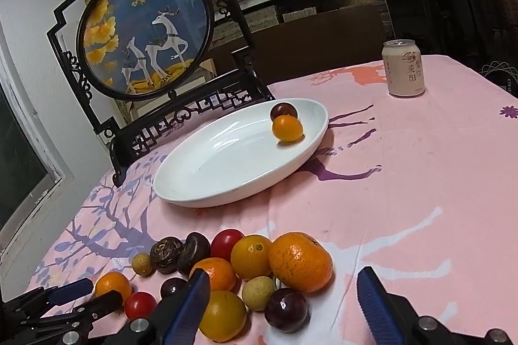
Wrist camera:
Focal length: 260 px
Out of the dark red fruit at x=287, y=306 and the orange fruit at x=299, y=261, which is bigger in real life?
The orange fruit
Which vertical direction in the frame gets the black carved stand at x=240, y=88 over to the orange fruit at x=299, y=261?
Down
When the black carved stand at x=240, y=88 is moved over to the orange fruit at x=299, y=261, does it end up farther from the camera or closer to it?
Closer
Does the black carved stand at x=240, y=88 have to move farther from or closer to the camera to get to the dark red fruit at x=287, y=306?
Closer
